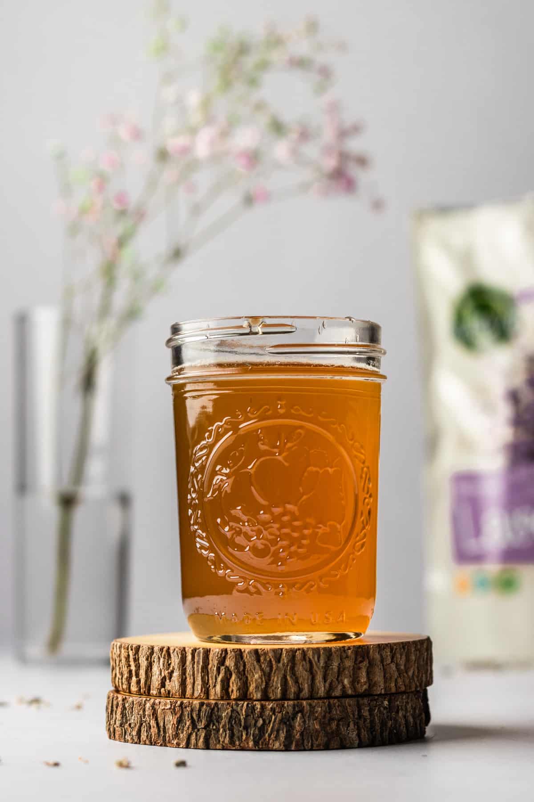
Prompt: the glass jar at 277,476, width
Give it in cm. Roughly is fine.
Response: A gripper closing on the glass jar at 277,476 needs an opening of about 6 centimeters.

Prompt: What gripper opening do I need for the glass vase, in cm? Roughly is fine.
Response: The true width of the glass vase is 5 centimeters.

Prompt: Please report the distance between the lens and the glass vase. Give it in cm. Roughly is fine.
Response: In this image, the depth of the glass vase is roughly 77 centimeters.

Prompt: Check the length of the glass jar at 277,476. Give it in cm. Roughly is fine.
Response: The estimate for the length of the glass jar at 277,476 is 10 centimeters.

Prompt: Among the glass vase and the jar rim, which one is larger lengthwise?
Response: For the glass vase versus the jar rim, the larger object is the glass vase.

